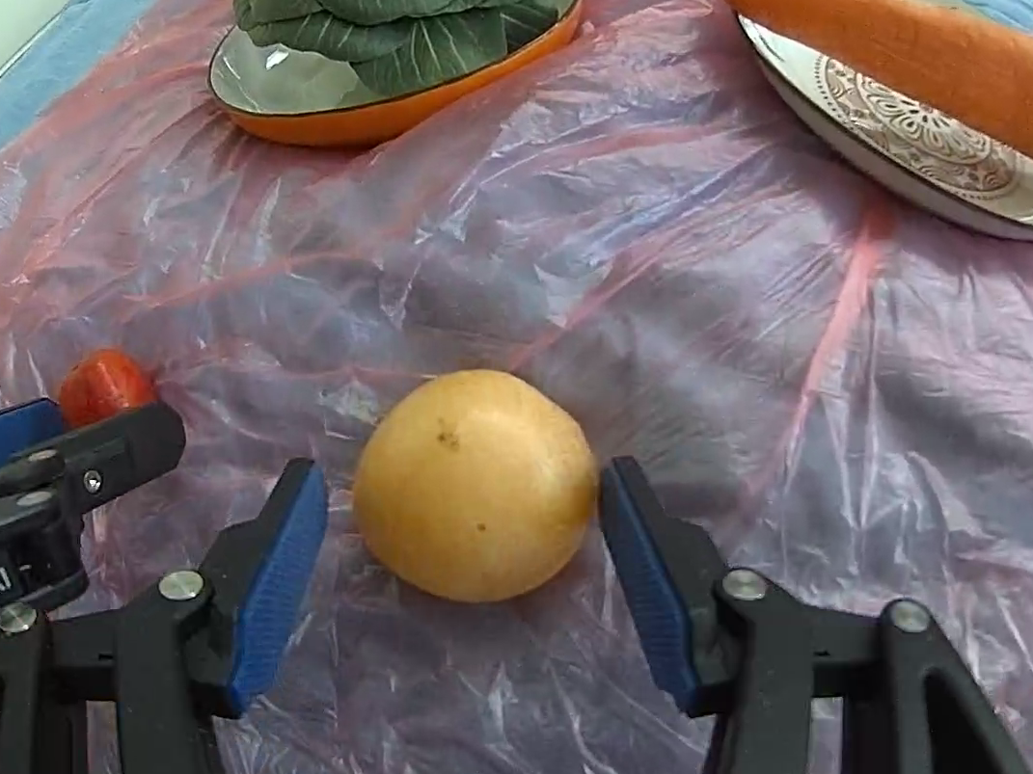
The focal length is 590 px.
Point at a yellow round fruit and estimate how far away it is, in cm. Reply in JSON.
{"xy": [476, 479], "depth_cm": 10.7}
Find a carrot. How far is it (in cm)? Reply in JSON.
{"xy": [915, 48], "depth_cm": 14.7}
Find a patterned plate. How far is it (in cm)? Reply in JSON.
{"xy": [942, 166], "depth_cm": 16.9}
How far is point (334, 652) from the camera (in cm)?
11.6
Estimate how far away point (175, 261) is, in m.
0.185
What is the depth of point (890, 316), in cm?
12.7
